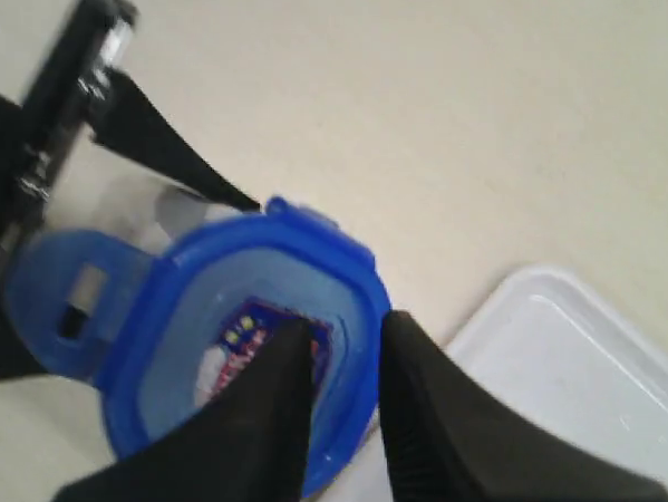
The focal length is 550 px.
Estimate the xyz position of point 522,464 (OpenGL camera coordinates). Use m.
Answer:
(0.021, -0.023, -0.062)

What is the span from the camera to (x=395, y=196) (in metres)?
0.349

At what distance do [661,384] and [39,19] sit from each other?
0.447m

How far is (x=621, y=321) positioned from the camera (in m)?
0.337

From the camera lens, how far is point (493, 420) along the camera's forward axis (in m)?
0.075

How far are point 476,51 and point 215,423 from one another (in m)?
0.351

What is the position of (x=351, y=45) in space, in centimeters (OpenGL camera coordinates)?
(1.2, 13.7, -36.2)

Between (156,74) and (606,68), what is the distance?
29.9cm

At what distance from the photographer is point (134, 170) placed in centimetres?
34.1

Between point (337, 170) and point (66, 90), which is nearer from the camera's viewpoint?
point (66, 90)

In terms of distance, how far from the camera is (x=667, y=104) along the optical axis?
1.216 feet

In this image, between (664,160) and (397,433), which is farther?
(664,160)

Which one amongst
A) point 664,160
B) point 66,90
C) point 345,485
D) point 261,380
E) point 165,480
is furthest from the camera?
point 664,160

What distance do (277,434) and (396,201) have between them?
0.935ft

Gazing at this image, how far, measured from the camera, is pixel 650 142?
36.5 cm

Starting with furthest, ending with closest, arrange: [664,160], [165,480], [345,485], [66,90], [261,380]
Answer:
[664,160]
[345,485]
[66,90]
[261,380]
[165,480]

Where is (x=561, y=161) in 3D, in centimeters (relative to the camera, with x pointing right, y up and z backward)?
(14.8, 5.8, -35.9)

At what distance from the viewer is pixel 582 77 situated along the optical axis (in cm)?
37.0

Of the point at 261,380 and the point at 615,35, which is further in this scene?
the point at 615,35

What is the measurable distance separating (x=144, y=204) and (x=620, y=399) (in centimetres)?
30.9

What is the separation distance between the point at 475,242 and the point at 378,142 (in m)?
0.089

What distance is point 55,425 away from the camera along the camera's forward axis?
12.55 inches

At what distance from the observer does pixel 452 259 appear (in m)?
0.345
